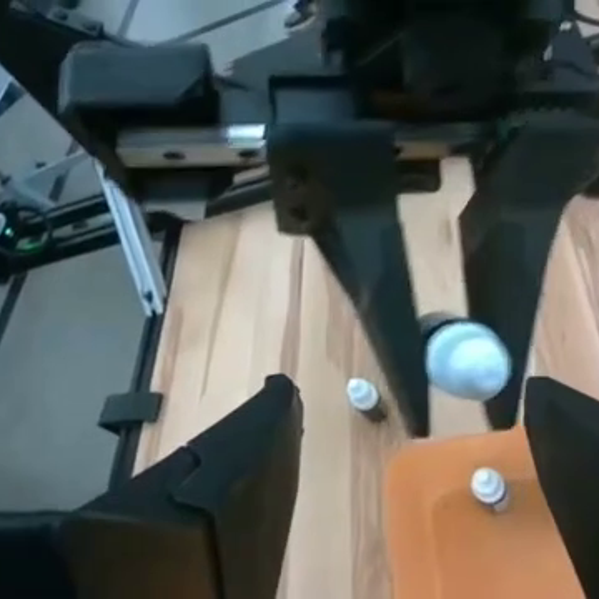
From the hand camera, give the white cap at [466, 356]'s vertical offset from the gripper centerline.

Up 0.2cm

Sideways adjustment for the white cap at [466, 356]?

Right 1.3cm

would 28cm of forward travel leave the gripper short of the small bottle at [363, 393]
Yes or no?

No

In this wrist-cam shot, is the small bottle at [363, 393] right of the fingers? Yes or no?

No

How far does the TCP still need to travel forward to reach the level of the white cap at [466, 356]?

Approximately 1.4cm

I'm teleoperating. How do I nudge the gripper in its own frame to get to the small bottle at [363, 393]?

Left 1.1cm, down 12.4cm, forward 21.7cm

